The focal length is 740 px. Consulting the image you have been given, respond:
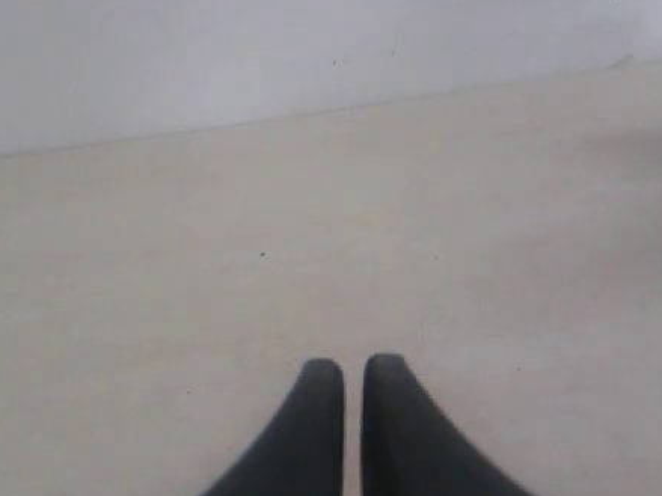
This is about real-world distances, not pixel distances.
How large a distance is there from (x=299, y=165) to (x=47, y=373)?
254 millimetres

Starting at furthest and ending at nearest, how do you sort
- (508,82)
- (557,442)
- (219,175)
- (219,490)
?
(508,82) → (219,175) → (557,442) → (219,490)

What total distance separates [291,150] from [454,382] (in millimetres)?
298

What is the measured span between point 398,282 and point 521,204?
0.120m

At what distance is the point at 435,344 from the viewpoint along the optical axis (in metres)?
0.393

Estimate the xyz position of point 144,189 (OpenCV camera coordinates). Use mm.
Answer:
(-144, -45, 577)

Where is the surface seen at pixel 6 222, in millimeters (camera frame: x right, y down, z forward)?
(-237, -19, 556)

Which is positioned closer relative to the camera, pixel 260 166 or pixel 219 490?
pixel 219 490

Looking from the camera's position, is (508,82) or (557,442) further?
(508,82)

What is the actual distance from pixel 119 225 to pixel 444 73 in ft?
1.045

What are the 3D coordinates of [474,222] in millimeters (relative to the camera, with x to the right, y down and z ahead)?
(95, -17, 490)

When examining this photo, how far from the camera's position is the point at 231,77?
2.084 ft

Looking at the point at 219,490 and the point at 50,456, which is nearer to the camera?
the point at 219,490

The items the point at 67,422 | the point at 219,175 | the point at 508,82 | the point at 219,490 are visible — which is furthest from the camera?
the point at 508,82

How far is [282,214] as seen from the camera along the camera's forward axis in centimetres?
52.3

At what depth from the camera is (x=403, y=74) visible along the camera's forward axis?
661 millimetres

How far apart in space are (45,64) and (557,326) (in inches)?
17.65

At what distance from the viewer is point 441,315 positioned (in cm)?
41.3

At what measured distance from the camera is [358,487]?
0.116m

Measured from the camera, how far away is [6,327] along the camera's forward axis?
17.64 inches

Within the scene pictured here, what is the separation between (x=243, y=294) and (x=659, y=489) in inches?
9.70

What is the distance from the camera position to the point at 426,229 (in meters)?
0.488

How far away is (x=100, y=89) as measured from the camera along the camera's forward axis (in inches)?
24.53
